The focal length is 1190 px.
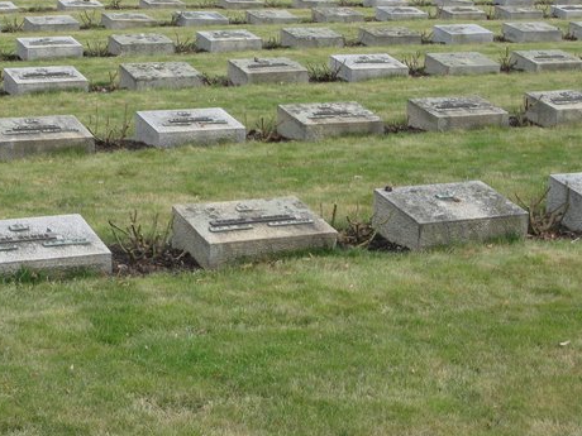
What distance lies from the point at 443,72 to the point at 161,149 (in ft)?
15.0

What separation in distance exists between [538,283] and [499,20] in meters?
11.2

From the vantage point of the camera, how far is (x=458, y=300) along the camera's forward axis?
561cm

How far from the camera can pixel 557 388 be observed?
15.2 feet

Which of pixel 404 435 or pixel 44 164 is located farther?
pixel 44 164

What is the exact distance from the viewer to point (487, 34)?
14.3 meters

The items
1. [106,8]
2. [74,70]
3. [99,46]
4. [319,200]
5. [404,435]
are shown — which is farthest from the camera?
[106,8]

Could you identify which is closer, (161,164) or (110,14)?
(161,164)

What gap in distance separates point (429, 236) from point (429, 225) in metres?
0.07

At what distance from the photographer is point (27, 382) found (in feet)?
14.7

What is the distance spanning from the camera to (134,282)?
562 cm

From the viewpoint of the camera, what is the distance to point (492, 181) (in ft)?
25.7

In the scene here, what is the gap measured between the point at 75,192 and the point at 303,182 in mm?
1480

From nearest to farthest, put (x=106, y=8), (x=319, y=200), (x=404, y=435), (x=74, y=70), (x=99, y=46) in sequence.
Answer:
(x=404, y=435) → (x=319, y=200) → (x=74, y=70) → (x=99, y=46) → (x=106, y=8)

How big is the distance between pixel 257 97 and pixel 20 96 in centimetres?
206

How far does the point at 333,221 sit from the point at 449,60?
6.05 m

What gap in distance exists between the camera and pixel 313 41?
44.9ft

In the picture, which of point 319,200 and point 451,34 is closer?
point 319,200

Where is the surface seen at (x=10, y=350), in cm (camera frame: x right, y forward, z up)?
(-114, 478, -54)

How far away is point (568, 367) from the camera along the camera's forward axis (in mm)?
4869

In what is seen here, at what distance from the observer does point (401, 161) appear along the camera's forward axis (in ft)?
27.2

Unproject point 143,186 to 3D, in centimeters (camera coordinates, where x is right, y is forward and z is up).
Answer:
(-92, 739, 20)

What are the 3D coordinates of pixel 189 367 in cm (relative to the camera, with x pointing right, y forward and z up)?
(-40, 470, -59)
